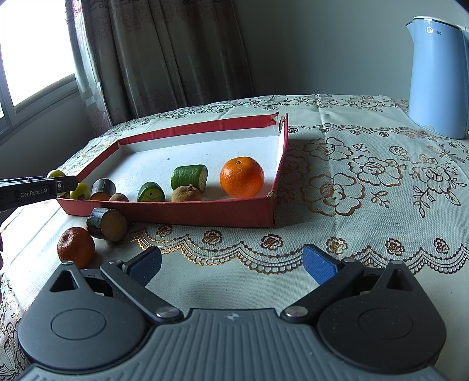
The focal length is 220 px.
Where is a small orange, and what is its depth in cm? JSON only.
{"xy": [241, 175], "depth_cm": 20.4}
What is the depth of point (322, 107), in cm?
41.9
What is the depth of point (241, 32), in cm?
103.0
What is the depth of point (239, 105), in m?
0.523
